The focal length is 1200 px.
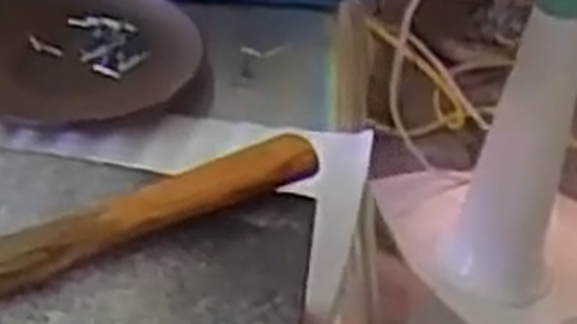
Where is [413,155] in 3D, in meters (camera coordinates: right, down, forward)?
(0.139, -0.007, 1.392)

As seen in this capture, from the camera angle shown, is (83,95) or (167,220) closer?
(167,220)

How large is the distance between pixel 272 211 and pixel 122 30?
20.7 centimetres

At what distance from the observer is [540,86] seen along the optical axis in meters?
1.05

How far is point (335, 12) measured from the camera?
0.59 metres

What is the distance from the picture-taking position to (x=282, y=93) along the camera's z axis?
1.861 ft

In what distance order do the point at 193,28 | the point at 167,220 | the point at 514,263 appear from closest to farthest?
the point at 167,220, the point at 193,28, the point at 514,263

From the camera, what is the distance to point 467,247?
1.14 m

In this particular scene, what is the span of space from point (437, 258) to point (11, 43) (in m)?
0.65

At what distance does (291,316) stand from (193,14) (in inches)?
9.95

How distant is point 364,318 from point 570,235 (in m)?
0.93

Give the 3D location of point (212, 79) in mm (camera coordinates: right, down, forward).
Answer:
(-34, -37, 544)

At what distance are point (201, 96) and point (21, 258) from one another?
190mm

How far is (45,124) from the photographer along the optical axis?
506mm

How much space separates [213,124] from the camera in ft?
1.73

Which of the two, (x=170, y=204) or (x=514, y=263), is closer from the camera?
(x=170, y=204)

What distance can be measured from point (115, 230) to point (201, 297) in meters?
0.03

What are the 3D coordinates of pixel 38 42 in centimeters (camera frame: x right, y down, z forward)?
(-11.8, -5.7, 56.4)

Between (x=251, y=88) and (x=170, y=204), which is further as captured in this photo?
(x=251, y=88)

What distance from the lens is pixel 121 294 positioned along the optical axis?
0.36 m

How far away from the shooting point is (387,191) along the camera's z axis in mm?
1366

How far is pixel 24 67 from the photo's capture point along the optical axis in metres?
0.55

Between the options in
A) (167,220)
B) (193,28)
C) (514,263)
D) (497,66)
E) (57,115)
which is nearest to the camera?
(167,220)
